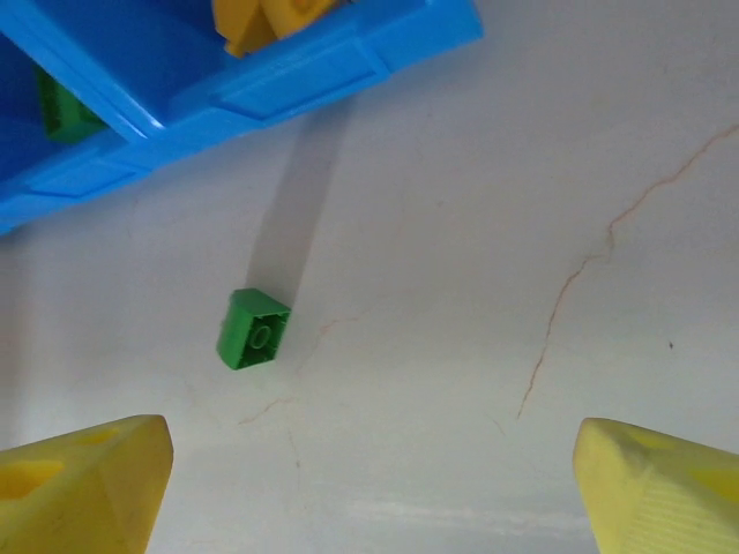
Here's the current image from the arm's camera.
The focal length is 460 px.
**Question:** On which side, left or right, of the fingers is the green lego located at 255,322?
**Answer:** Left.

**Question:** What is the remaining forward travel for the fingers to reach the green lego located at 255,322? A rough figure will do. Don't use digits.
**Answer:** Five inches.

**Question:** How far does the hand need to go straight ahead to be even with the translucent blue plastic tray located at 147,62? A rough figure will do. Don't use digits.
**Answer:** Six inches.

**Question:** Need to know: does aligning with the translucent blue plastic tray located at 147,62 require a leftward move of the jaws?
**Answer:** Yep.

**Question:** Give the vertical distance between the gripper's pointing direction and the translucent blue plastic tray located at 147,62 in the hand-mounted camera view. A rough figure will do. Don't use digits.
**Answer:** Up three inches.

